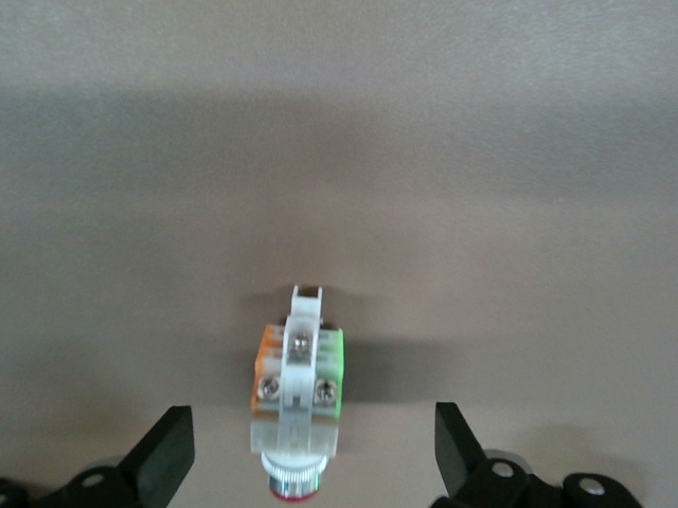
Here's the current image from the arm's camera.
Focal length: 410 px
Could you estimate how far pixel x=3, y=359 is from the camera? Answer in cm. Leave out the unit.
16.7
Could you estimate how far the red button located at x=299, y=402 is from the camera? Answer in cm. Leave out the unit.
13.3
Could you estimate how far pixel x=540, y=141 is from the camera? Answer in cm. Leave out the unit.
13.6
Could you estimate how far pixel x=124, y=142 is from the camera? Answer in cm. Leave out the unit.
13.4
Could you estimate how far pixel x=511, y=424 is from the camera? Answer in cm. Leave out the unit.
18.5
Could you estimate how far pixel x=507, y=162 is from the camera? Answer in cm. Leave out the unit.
13.8
